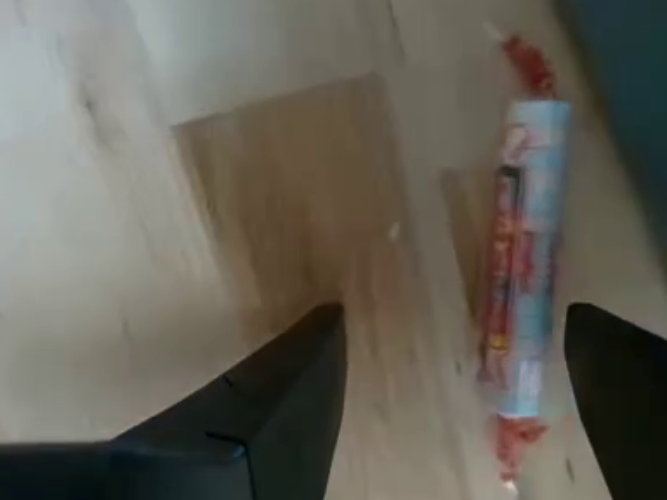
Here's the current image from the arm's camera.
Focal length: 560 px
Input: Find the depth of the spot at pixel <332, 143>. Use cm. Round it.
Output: 10 cm.
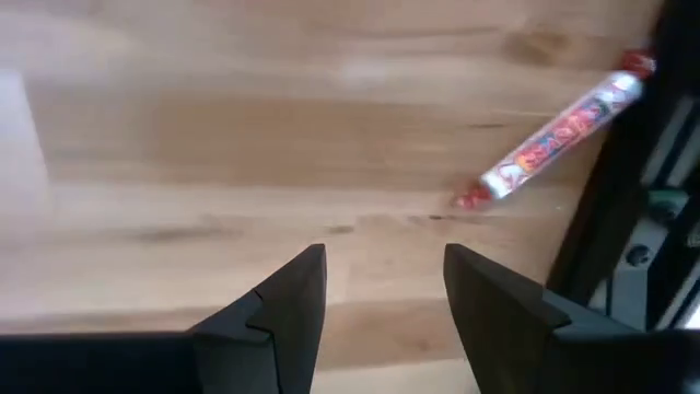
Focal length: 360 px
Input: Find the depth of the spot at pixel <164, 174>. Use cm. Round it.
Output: 12 cm.
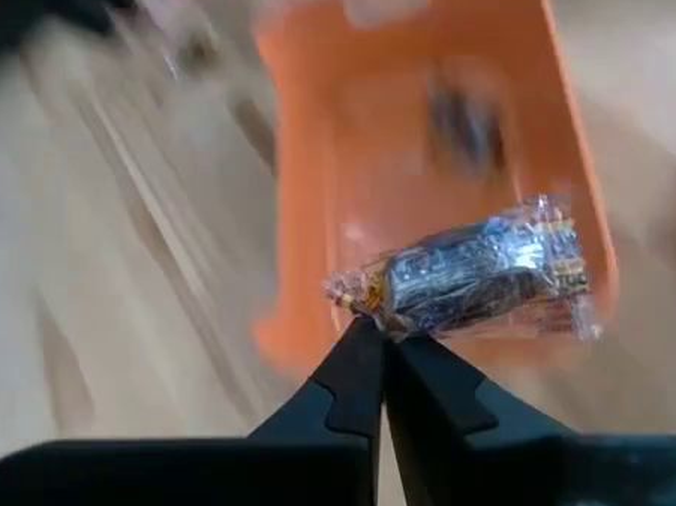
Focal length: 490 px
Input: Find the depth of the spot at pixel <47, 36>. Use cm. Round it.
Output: 46 cm.
